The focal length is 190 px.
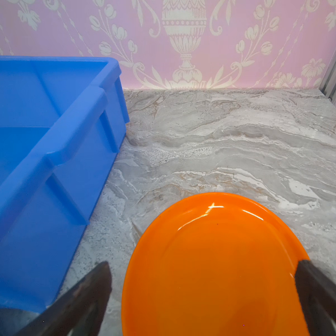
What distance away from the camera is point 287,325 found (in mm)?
127

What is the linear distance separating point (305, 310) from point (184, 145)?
0.226 meters

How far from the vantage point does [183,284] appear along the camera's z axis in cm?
16.0

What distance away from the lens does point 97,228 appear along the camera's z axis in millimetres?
211

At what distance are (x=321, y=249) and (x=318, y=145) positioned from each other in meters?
0.154

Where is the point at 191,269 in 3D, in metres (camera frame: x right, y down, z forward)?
(0.022, 0.083, 0.166)

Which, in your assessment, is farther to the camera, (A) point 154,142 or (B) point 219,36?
(B) point 219,36

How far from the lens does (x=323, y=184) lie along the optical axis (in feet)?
0.662

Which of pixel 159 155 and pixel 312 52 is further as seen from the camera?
pixel 312 52

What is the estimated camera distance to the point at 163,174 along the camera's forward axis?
0.247m

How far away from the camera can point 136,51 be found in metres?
0.391

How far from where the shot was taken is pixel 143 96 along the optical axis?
0.387 meters

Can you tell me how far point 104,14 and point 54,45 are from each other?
0.122 m

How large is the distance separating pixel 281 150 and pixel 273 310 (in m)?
0.188

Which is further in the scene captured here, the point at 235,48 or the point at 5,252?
the point at 235,48

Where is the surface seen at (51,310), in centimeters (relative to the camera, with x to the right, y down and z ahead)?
(-3.8, 4.5, 7.4)

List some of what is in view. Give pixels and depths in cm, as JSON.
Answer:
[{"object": "orange plate", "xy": [211, 262], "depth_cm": 16.7}]

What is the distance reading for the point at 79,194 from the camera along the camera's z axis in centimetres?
19.3
